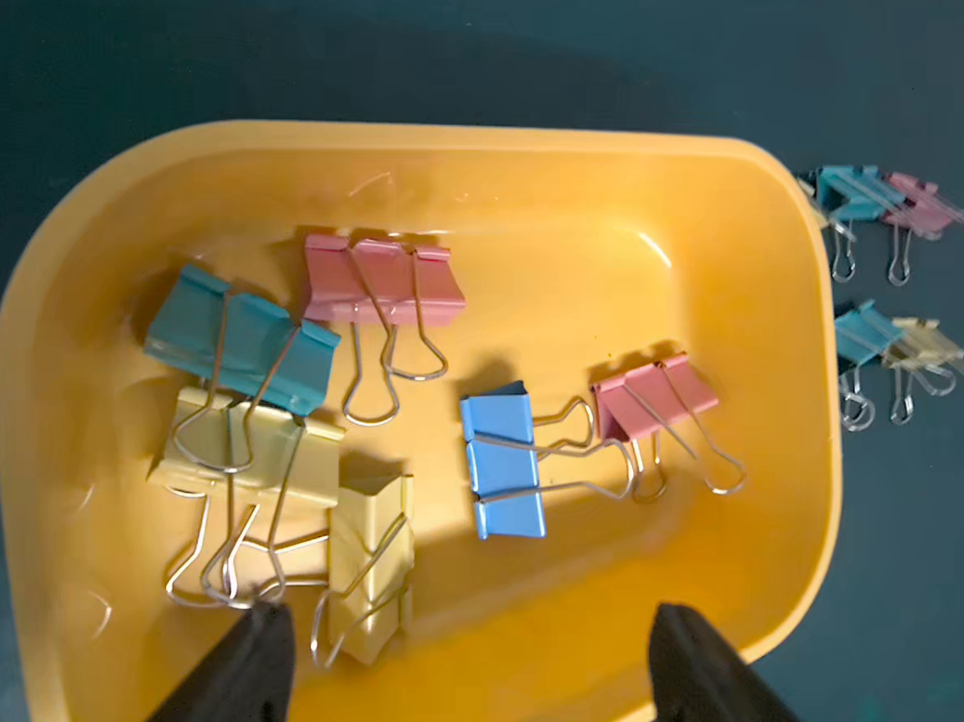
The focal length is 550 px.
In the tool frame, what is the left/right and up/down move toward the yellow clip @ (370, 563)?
left by 32 mm / down by 51 mm
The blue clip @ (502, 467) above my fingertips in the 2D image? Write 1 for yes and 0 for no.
1
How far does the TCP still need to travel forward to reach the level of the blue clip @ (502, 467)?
about 92 mm
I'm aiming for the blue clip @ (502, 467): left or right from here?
right
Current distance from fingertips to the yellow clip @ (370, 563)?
about 84 mm
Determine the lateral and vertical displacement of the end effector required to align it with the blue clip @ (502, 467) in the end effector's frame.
right by 10 mm / down by 44 mm
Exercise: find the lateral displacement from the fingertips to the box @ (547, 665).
right by 23 mm
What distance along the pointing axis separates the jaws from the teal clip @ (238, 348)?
about 76 mm
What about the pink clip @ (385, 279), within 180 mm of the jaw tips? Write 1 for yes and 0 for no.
1
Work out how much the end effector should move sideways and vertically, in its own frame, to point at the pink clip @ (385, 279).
left by 29 mm / up by 21 mm
